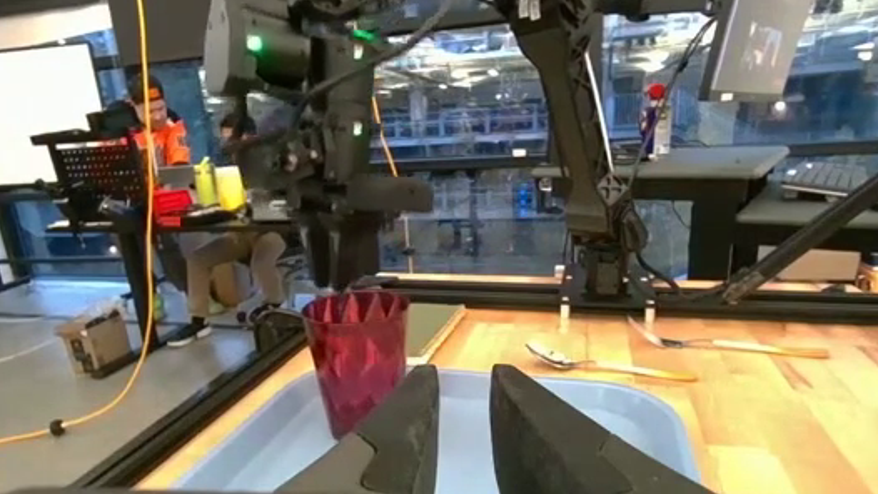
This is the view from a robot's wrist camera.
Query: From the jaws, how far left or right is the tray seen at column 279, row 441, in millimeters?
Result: Left: 124mm.
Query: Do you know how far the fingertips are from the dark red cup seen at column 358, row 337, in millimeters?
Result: 325mm.
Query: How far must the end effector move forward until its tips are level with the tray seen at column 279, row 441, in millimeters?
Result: 293mm.
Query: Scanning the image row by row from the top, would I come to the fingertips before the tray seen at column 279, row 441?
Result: Yes.
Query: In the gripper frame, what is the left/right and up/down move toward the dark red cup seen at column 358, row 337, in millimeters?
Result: Left: 54mm; down: 123mm.
